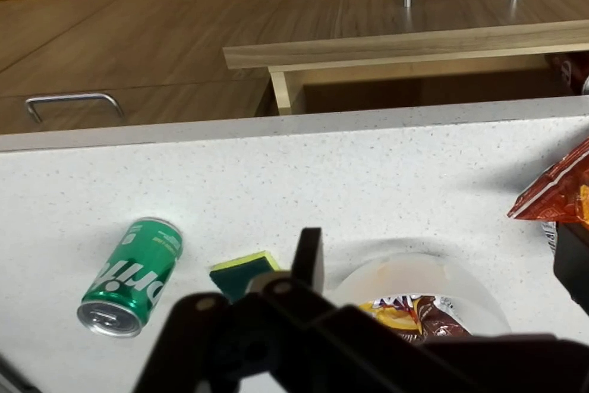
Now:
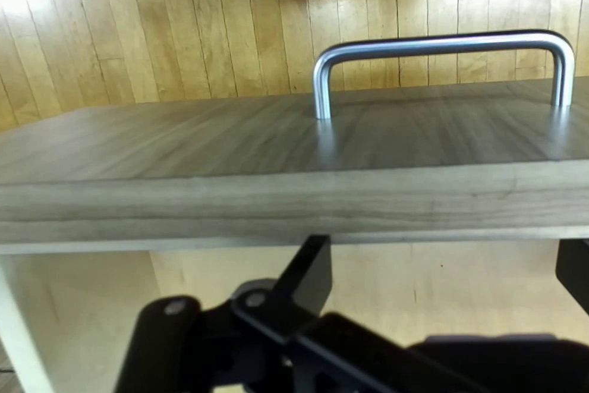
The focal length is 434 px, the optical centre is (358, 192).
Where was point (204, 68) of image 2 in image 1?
out of view
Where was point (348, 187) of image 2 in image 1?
out of view
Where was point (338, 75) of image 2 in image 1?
out of view
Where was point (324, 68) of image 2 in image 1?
out of view
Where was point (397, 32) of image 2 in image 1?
out of view
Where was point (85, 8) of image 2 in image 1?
out of view
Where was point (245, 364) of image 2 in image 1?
on the gripper
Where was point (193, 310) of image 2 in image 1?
on the gripper
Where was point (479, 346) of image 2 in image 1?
on the gripper
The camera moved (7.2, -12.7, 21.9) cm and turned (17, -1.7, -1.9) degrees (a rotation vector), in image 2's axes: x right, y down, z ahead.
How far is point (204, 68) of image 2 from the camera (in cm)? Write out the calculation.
In image 1: out of view, so can't triangulate
Depth ≈ 91.4 cm
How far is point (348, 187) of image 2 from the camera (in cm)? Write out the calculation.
In image 1: out of view, so can't triangulate
Depth ≈ 12.5 cm
